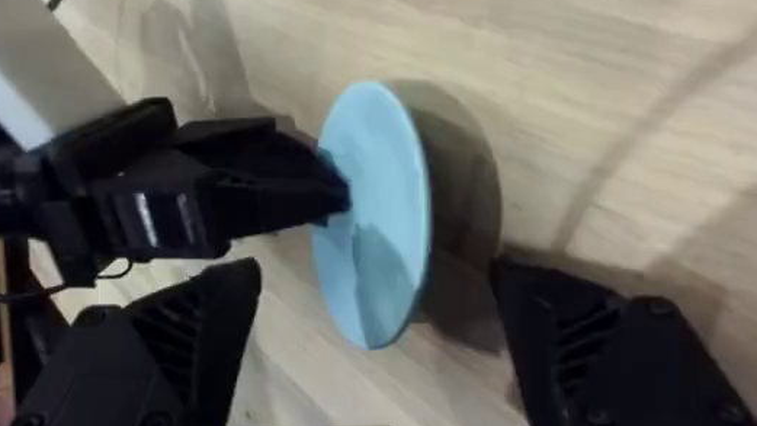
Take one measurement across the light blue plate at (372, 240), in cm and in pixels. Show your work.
True size ≈ 11.4 cm
Edges: (364, 346), (381, 85)
Size in pixels = √((381 - 364)² + (346 - 85)²) = 262 px
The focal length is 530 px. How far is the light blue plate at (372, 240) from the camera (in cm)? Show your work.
Distance from the camera = focal length · true size / size in pixels = 530 · 11.4 / 262 = 23.1 cm
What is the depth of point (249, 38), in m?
0.305
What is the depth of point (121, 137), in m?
0.244
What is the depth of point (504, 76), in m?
0.201
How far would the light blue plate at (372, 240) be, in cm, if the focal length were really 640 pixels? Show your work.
Distance from the camera = focal length · true size / size in pixels = 640 · 11.4 / 262 = 27.8 cm
